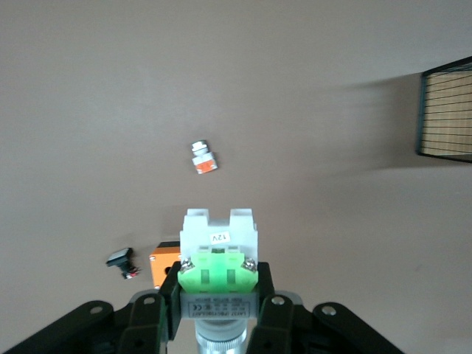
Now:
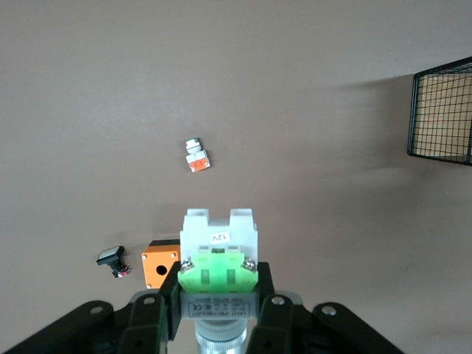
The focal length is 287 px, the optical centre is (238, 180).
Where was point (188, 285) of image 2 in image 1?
moved
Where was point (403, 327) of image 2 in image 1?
[414, 329]
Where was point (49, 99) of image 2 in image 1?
[59, 105]
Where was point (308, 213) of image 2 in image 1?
[315, 214]
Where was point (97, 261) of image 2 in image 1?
[107, 263]
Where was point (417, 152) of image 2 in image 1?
[426, 151]
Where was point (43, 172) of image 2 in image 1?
[53, 175]
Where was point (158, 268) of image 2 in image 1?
[166, 269]
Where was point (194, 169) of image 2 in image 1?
[201, 172]
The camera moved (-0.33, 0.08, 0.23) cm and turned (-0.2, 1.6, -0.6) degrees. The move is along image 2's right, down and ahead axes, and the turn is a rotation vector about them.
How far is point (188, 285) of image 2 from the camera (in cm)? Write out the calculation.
Match in image 1: it moved, so can't triangulate
Depth by eye ≈ 13.4 cm
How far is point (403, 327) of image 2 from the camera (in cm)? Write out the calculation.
Match in image 1: (414, 329)
Lens distortion: small
Without the rotation = (414, 329) rotated by (0.2, -1.6, 0.6) degrees = (401, 327)
Disparity in x = 401 - 403 = -2 px, too small to triangulate
Depth by eye ≈ 64.7 cm
